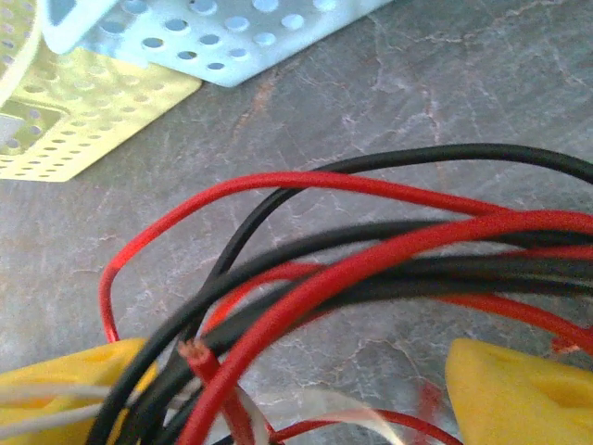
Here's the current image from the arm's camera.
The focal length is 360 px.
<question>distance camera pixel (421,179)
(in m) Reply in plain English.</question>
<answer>Around 0.130 m.</answer>
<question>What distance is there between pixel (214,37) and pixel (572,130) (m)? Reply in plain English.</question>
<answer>Roughly 0.125 m.</answer>
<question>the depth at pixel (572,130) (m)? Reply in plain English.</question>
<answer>The camera is 0.104 m from pixel (572,130).</answer>
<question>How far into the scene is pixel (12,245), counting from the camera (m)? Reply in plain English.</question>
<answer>Its depth is about 0.406 m.</answer>
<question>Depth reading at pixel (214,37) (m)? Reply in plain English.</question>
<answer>0.138 m.</answer>
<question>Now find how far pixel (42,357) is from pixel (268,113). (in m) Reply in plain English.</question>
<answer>Estimated: 0.343 m.</answer>
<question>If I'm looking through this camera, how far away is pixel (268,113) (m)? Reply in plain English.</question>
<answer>That's 0.175 m.</answer>
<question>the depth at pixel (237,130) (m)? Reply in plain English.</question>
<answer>Somewhere near 0.188 m.</answer>
